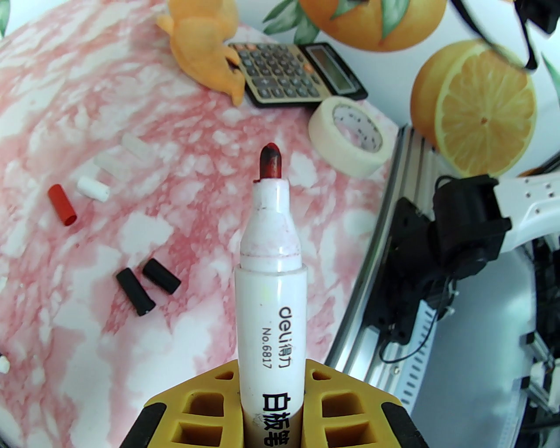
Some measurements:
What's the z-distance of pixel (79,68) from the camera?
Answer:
27.7 cm
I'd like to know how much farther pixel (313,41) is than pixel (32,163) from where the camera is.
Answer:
25.9 cm
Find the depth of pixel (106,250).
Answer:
21.8 cm
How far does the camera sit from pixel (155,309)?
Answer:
21.7 cm
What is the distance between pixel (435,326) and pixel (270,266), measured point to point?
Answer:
36.4 cm
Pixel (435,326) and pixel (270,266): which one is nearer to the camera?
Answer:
pixel (270,266)
